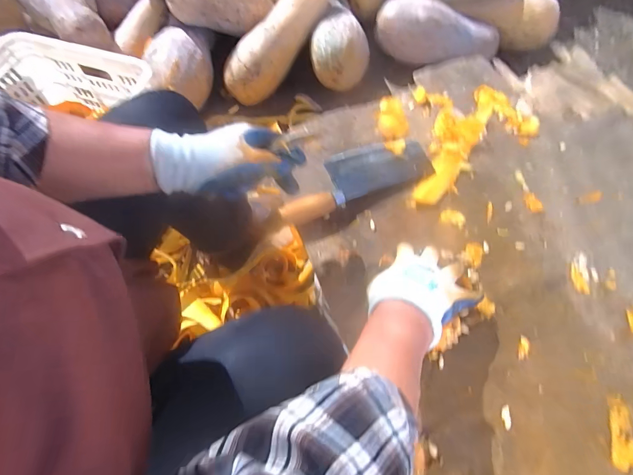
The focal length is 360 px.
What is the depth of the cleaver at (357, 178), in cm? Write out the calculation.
Endpoints: (279, 209), (425, 151)
Actual size ≈ 24.9 cm
Size in the image = sqrt((425 - 279)^2 + (209 - 151)^2) = 157 px
Depth = focal length * actual size / size in the image = 360 * 24.9 / 157 = 57.1 cm
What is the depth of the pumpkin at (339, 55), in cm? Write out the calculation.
Endpoints: (340, 12), (339, 91)
Actual size ≈ 22.6 cm
Size in the image = sqrt((340 - 339)^2 + (91 - 12)^2) = 79 px
Depth = focal length * actual size / size in the image = 360 * 22.6 / 79 = 103.0 cm
